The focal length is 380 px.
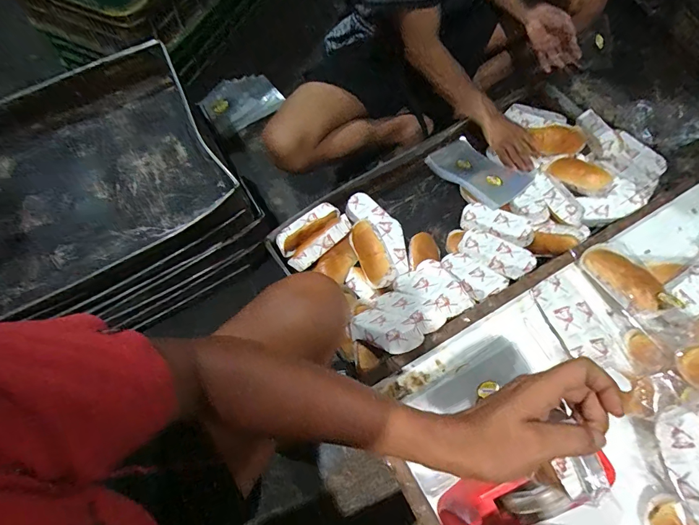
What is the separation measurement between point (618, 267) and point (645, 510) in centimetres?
34.5

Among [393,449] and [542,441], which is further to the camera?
[393,449]

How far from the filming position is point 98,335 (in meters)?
0.29

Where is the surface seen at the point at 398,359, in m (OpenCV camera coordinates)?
(0.075, 0.147, 0.578)

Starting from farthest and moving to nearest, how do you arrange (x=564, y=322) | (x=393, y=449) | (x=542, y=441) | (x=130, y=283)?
(x=130, y=283) → (x=564, y=322) → (x=393, y=449) → (x=542, y=441)

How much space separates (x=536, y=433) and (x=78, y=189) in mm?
889

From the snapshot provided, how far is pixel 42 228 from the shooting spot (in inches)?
29.01

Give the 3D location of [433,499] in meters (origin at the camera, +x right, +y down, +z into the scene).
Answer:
(0.113, 0.318, 0.510)

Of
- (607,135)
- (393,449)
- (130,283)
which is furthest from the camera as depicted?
(607,135)

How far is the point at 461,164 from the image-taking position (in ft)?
3.00

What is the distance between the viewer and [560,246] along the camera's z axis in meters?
0.74

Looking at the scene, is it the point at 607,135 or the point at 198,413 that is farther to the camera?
the point at 607,135

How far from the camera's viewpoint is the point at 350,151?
1.00m

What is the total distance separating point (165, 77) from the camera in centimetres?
88.3

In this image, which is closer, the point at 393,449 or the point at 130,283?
the point at 393,449

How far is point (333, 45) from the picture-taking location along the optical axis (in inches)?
37.18

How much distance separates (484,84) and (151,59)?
0.84m

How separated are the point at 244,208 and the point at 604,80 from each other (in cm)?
129.0

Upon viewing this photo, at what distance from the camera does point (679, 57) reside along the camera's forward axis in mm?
1339

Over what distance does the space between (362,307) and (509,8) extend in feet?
2.33

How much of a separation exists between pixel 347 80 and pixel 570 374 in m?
0.95

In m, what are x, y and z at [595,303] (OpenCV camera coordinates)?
(0.412, 0.069, 0.637)

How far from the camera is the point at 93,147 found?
0.84 meters
